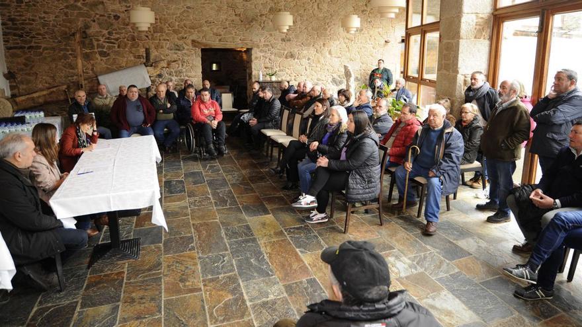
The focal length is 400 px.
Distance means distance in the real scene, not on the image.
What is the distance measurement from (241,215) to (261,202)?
16.9 inches

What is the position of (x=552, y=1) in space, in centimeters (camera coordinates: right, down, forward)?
(278, -173, 424)

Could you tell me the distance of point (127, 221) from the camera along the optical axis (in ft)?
13.4

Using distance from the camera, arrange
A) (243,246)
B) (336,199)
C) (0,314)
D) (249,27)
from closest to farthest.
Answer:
(0,314) < (243,246) < (336,199) < (249,27)

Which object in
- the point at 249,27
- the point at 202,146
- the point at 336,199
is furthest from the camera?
the point at 249,27

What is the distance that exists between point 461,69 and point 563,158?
2.62 metres

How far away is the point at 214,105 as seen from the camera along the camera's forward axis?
276 inches

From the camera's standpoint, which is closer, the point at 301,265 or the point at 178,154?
the point at 301,265

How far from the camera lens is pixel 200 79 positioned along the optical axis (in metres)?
9.48

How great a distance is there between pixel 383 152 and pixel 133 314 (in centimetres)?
257

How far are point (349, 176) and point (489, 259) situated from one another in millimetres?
1358

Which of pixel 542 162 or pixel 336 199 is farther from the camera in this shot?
pixel 336 199

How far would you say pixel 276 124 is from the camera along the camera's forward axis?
694 centimetres

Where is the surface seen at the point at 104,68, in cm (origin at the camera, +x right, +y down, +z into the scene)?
(-410, -209, 873)

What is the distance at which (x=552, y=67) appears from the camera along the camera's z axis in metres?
4.42

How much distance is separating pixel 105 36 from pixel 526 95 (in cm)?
812

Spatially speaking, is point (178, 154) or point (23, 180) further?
point (178, 154)

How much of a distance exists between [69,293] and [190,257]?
2.98 feet

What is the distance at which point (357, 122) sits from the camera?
3.70 meters

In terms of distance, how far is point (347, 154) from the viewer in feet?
12.4

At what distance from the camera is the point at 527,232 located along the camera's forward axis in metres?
3.07

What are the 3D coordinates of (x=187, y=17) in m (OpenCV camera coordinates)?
(-2.36, -3.33, 9.06)

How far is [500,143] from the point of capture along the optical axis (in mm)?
3984
